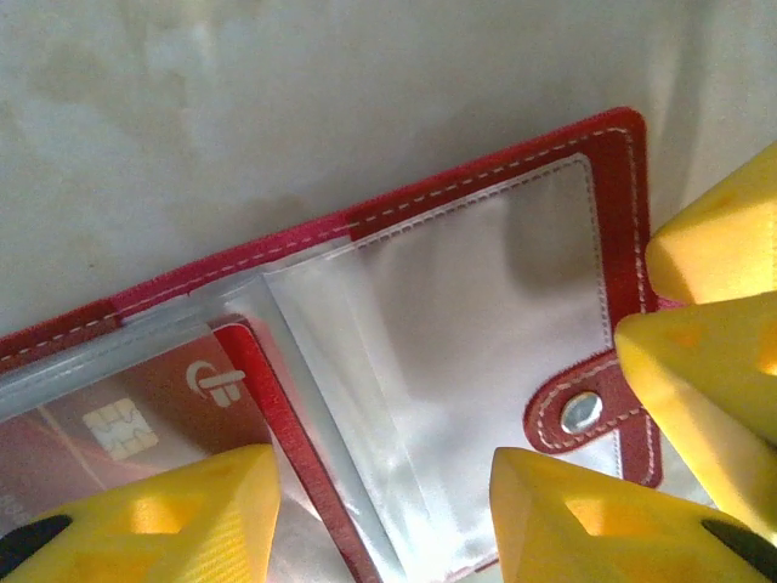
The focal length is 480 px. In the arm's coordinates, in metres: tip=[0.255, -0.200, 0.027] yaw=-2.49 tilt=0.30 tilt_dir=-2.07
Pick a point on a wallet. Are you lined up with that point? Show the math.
Wallet: at (421, 328)
Going straight down, the gripper lands at: (368, 433)
Error right in the picture ≈ 0.013 m
Error up in the picture ≈ 0.023 m
Picture right, in the arm's axes = (cos(yaw), sin(yaw)) = (cos(-2.49), sin(-2.49)) = (-0.795, -0.606)
Picture up, in the arm's axes = (-sin(yaw), cos(yaw)) = (0.606, -0.795)
Move = error right · picture right + error up · picture up = 0.013 · (-0.795, -0.606) + 0.023 · (0.606, -0.795) = (0.004, -0.026) m
Target = tip + move = (0.255, -0.200) + (0.004, -0.026) = (0.259, -0.226) m
Distance to move = √(0.004² + (-0.026)²) = 0.026 m
Lined up (within 0.02 m)? 0.026 ≥ 0.02, so no
